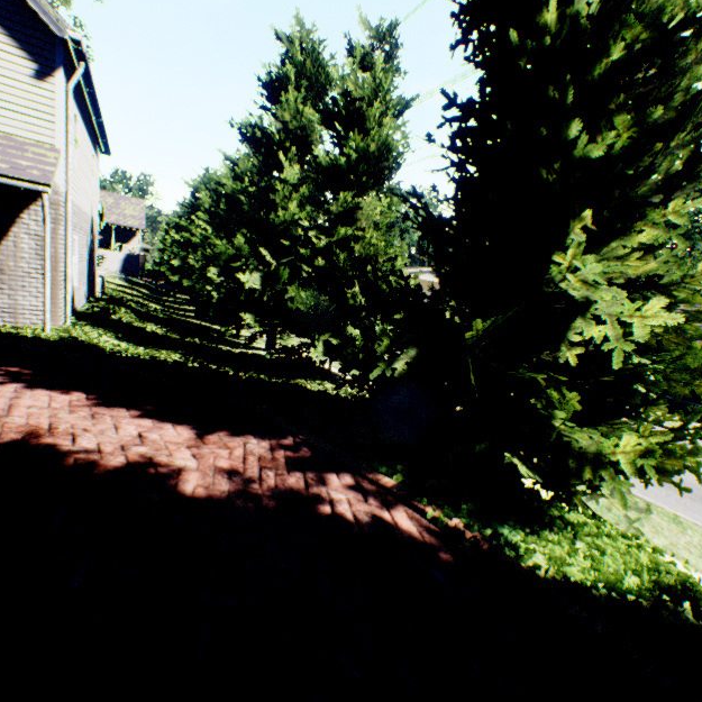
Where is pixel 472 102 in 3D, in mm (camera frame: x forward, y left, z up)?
(4472, -1499, 3078)

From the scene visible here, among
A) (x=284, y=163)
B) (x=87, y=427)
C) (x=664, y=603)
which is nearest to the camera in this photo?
(x=664, y=603)

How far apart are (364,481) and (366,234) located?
19.5ft

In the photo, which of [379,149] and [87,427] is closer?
[87,427]

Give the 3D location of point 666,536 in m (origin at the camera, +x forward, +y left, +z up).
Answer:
(6.53, -5.78, -3.40)

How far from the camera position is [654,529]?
669 cm

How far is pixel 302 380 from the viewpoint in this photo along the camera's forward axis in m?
8.96

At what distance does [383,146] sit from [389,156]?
0.87ft

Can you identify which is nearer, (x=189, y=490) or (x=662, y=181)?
(x=189, y=490)

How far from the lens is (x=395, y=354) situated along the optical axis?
4375 mm

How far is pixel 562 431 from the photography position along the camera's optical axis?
155 inches

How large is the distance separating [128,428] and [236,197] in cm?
1632

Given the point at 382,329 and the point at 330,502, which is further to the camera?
the point at 382,329

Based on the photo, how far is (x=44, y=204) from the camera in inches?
313

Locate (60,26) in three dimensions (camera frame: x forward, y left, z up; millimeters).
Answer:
(8132, 6510, 7252)

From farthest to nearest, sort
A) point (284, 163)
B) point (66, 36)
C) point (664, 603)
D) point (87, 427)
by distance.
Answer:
1. point (284, 163)
2. point (66, 36)
3. point (87, 427)
4. point (664, 603)

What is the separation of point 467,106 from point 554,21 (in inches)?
43.4

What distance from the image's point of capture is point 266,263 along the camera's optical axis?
14.4 metres

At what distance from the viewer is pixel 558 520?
3.95 m

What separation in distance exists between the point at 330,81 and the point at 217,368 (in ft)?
39.0

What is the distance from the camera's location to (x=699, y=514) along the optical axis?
7751mm

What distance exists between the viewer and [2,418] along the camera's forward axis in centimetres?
405

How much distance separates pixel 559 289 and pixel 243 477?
14.4ft
